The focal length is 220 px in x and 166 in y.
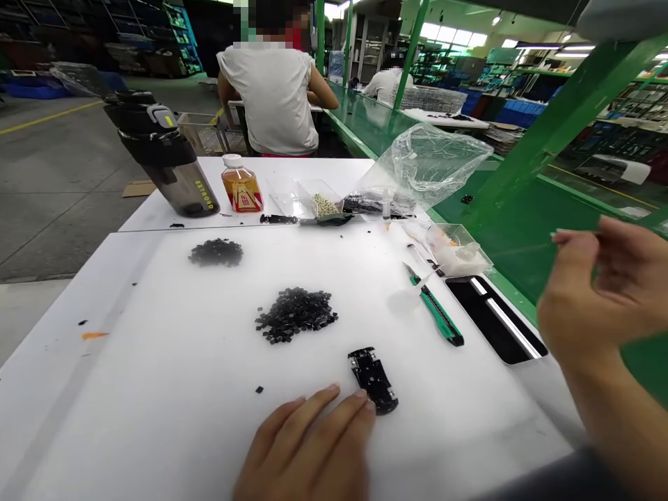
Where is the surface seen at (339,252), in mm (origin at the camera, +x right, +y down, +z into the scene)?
(11, 5, 356)

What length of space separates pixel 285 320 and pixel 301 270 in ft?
0.309

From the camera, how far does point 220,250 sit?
348 millimetres

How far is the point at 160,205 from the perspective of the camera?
47.7 cm

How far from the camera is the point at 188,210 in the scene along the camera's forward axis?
441mm

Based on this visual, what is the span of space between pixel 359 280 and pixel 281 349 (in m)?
0.146

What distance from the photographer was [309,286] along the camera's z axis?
1.000ft

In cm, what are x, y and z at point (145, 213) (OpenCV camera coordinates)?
(-36.9, -9.6, 45.6)

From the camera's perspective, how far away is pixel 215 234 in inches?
14.81

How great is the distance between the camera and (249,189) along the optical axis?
42.3 cm

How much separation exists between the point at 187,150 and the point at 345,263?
1.129 ft

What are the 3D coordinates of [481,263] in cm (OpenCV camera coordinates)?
(23.7, 2.8, 33.1)

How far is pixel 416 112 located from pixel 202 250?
2030 mm

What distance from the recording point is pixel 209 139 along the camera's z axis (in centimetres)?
218.7

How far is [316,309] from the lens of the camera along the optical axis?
0.274 metres

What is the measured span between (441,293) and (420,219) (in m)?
0.255

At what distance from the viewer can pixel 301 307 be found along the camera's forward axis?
0.273 m
